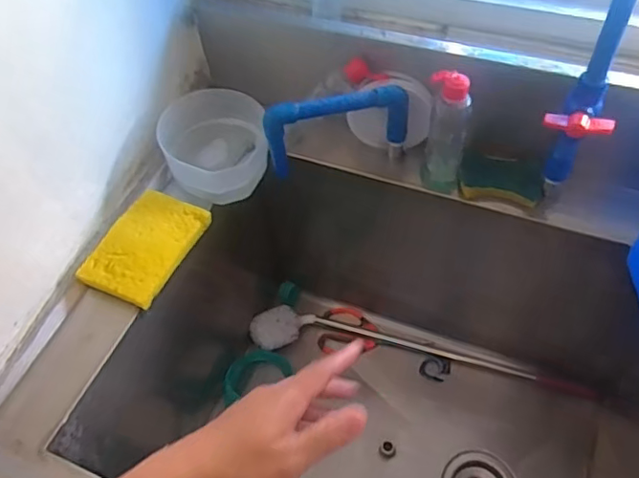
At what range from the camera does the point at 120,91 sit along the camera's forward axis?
2.256 ft

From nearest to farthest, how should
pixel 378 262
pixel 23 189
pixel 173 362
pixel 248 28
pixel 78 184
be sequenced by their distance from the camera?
pixel 23 189 → pixel 78 184 → pixel 248 28 → pixel 173 362 → pixel 378 262

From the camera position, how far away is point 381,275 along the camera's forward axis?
107.7 centimetres

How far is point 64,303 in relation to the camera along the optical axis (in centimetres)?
63.6

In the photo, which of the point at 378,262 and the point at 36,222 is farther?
the point at 378,262

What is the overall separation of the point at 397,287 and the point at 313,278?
16.5 cm

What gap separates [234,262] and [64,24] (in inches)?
20.26

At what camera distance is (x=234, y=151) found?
2.519ft

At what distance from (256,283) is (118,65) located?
487mm

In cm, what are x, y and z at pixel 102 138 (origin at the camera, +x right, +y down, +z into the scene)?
(-26.6, -12.4, 67.4)

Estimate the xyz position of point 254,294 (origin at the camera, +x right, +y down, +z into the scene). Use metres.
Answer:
(-0.122, 0.106, 1.042)

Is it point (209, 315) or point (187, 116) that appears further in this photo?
point (209, 315)

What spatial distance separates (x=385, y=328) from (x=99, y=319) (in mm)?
539

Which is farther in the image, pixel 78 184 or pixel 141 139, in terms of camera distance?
pixel 141 139

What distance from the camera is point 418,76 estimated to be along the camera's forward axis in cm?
68.3

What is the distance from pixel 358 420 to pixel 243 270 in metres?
0.671

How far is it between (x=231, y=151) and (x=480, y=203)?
345 millimetres

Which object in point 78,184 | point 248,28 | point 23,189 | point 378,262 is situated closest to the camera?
point 23,189

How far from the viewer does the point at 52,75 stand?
0.583 metres

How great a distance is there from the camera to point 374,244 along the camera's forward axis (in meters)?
1.081

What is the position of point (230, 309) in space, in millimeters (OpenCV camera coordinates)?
(-166, 130, 1018)

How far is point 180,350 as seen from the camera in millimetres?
969

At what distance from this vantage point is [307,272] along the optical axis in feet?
3.529
